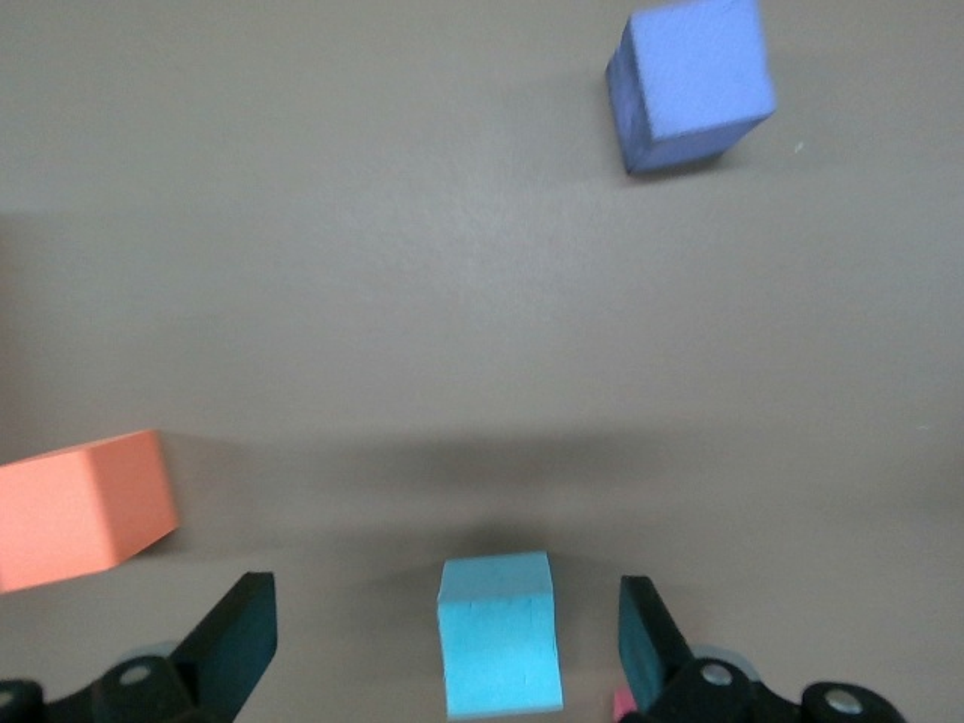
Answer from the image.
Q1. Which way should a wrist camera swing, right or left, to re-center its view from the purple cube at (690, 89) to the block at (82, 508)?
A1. left

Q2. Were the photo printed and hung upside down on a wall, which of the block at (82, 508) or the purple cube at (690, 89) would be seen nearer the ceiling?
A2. the block

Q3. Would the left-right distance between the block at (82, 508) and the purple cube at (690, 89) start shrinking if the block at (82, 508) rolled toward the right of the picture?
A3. yes

